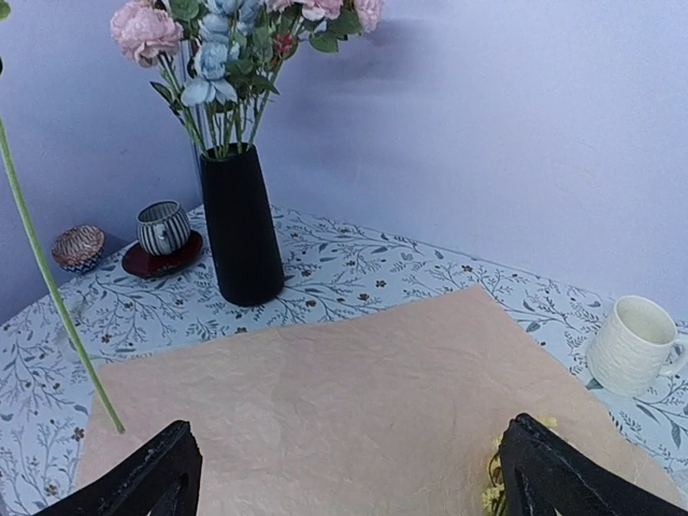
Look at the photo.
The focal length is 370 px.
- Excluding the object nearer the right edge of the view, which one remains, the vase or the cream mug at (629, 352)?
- The vase.
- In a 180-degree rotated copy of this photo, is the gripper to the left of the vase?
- Yes.
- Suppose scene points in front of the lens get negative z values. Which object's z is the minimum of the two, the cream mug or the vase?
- The vase.
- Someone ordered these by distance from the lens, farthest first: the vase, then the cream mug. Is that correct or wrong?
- Correct.
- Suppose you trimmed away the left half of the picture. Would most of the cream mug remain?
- Yes.
